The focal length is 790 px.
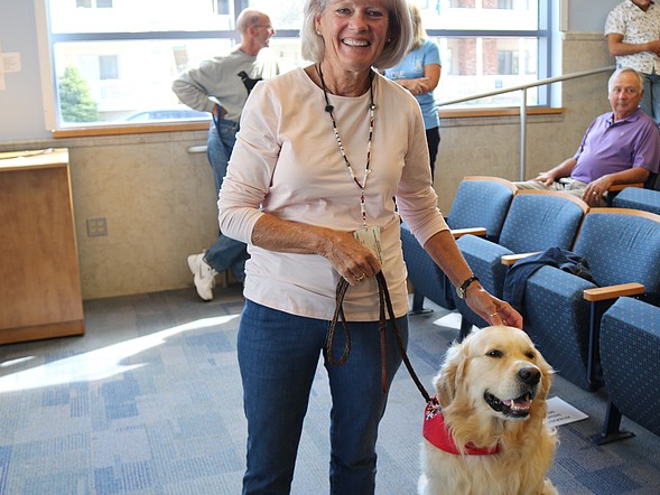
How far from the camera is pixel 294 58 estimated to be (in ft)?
18.4

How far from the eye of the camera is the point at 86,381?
373 centimetres

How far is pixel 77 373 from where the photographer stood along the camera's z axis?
3.83 meters

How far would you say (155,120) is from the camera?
534 cm

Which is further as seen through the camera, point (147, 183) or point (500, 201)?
point (147, 183)

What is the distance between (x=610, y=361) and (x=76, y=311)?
2874mm

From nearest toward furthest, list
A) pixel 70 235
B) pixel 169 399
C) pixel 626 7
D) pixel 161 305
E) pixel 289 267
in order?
pixel 289 267
pixel 169 399
pixel 70 235
pixel 161 305
pixel 626 7

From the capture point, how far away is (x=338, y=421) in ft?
5.78

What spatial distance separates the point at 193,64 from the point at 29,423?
265 centimetres

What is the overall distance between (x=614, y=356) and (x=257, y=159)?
62.2 inches

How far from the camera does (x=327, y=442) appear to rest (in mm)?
2992

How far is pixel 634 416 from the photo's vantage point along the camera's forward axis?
2.65 meters

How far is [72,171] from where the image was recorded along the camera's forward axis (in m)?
5.09

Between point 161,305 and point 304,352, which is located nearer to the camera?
point 304,352

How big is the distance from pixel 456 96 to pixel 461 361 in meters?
4.42

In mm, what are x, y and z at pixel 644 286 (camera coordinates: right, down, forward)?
(1181, 145, 2919)

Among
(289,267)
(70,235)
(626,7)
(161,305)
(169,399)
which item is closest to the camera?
(289,267)

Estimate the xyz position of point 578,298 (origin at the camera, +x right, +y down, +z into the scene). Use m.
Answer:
(0.90, 0.18, 2.83)

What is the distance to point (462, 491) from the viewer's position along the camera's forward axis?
6.08 feet

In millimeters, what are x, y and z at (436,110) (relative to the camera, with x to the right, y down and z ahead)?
(685, -884, 5052)

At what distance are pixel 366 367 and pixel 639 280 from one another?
1690 millimetres

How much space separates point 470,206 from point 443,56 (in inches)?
84.6

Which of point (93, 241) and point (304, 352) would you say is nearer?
point (304, 352)
